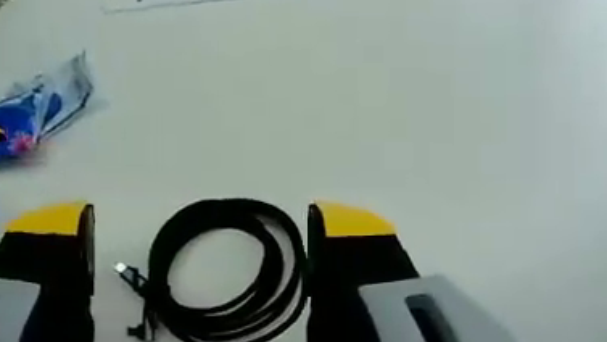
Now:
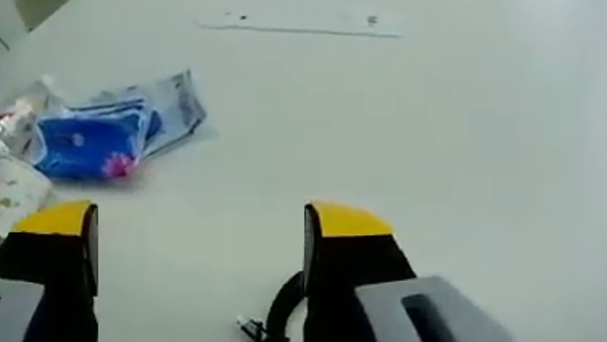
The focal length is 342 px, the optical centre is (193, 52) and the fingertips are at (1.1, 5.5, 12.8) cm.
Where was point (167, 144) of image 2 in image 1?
[63, 120]
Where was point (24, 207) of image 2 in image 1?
out of view
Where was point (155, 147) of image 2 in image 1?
[53, 124]
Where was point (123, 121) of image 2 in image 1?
[23, 104]
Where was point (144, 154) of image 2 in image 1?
[43, 131]
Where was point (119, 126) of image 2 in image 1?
[22, 109]
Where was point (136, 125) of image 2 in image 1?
[33, 105]
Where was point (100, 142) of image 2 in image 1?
[8, 126]
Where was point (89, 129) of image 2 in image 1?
[0, 117]
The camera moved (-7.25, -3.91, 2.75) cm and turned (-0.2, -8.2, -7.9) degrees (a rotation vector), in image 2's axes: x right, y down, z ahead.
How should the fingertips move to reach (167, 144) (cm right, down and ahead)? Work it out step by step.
Same point in image 1: (63, 120)
Lens distortion: too large to triangulate
Depth ≈ 34.7 cm
Right of the camera ≈ -2.7 cm
Down from the camera ≈ 9.5 cm
Offset = (right, down, depth) − fingertips = (-2.7, 9.5, 34.7) − (1.1, 5.5, 12.8) = (-3.8, 4.0, 21.9) cm
Is that point where the fingertips would close? no
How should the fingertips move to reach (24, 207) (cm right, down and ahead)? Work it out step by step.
Same point in image 1: out of view, so can't triangulate
Depth ≈ 28.2 cm
Right of the camera ≈ -16.6 cm
Down from the camera ≈ 15.2 cm
Offset = (right, down, depth) − fingertips = (-16.6, 15.2, 28.2) − (1.1, 5.5, 12.8) = (-17.7, 9.7, 15.4) cm
Is that point where the fingertips would close? no
